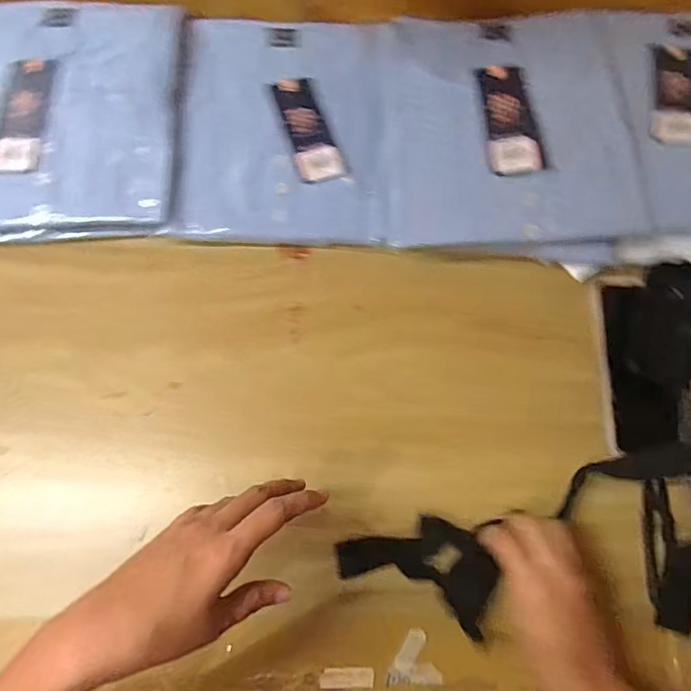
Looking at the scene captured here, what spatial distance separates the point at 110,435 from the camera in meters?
0.425

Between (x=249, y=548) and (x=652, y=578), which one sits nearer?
(x=249, y=548)

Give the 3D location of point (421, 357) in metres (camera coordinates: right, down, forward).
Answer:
(0.064, 0.010, 0.438)

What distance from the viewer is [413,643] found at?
1.248ft

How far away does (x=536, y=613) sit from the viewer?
1.101 feet

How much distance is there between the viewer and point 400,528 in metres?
0.398

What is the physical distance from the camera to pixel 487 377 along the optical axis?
0.426 metres

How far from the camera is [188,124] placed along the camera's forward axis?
0.490 metres

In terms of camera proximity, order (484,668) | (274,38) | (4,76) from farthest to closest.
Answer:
(274,38), (4,76), (484,668)

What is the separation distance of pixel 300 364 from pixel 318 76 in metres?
0.290

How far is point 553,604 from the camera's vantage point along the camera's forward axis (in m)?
0.332

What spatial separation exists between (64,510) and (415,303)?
321 millimetres

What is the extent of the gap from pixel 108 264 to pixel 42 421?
0.142 m

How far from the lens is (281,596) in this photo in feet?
1.021

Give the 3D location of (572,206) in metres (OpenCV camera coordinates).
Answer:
(0.193, -0.118, 0.438)

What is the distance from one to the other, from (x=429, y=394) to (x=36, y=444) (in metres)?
0.310

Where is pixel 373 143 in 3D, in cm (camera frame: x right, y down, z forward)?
(2.7, -18.7, 48.3)

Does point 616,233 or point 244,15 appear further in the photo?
point 244,15

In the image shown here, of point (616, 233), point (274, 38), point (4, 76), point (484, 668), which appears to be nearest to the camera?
point (484, 668)

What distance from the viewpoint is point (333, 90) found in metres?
0.505

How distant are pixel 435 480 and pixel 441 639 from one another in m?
0.110

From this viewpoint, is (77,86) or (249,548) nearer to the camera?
(249,548)

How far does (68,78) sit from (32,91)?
33mm
